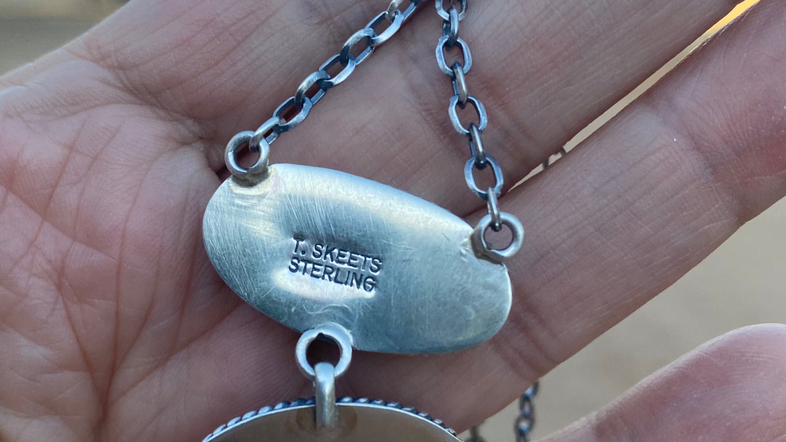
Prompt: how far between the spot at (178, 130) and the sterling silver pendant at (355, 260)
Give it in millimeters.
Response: That's roughly 29 mm.

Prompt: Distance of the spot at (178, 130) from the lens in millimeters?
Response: Maybe 166 mm.

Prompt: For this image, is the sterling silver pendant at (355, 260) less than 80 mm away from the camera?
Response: No

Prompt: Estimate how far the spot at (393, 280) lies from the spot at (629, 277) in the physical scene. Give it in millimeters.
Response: Roughly 27 mm in a straight line.

